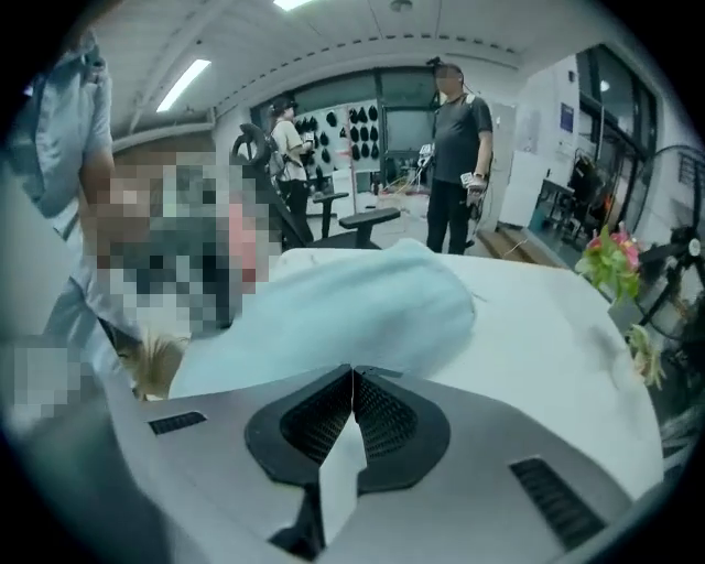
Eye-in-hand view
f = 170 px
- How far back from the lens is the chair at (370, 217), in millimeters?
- Depth: 576 millimeters.
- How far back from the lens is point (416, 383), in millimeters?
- Depth: 75 millimeters.
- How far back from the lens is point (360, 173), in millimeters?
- Depth: 2670 millimeters.
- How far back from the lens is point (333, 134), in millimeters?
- Depth: 2356 millimeters.
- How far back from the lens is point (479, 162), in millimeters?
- Depth: 729 millimeters.
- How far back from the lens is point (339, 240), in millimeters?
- Depth: 1071 millimeters.
